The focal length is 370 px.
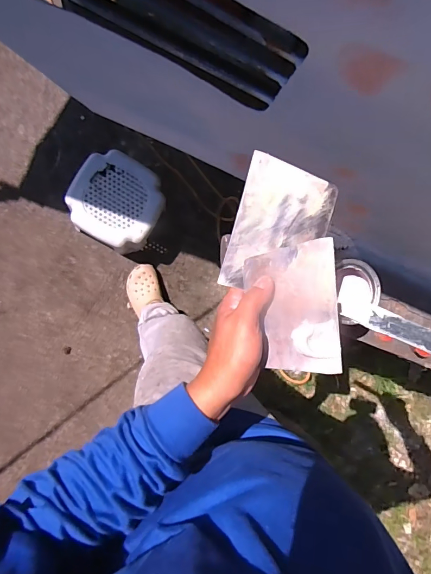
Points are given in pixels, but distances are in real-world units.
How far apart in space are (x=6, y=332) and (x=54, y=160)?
0.617 meters

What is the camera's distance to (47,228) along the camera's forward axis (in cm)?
127.3

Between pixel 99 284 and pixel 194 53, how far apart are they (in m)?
0.994

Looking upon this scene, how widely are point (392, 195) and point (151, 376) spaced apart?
1.671ft

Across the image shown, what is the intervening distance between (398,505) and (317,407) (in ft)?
1.731

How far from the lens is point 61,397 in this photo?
51.98 inches

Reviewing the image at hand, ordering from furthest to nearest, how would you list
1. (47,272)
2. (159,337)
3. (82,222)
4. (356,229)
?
(47,272), (82,222), (159,337), (356,229)

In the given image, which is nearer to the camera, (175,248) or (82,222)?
(82,222)

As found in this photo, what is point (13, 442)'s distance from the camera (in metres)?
1.285

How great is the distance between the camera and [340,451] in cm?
145.0

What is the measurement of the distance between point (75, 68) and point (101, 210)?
1.963 feet

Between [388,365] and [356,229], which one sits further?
[388,365]

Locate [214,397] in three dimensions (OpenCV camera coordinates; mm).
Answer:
(-1, 107, 352)

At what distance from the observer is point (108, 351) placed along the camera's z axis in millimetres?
1333

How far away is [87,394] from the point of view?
1326 mm

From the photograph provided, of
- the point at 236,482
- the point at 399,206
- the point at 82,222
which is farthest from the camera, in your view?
the point at 82,222

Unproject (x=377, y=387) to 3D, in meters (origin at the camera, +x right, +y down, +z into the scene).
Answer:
(0.643, 0.397, 1.450)

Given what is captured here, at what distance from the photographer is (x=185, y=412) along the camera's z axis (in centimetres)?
35.1

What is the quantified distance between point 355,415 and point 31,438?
1.219 m

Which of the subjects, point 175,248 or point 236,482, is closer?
point 236,482

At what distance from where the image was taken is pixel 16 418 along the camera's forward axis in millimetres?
1295

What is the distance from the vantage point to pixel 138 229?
1.167 metres

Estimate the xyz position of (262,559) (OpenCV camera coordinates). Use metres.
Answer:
(0.035, 0.202, 0.271)
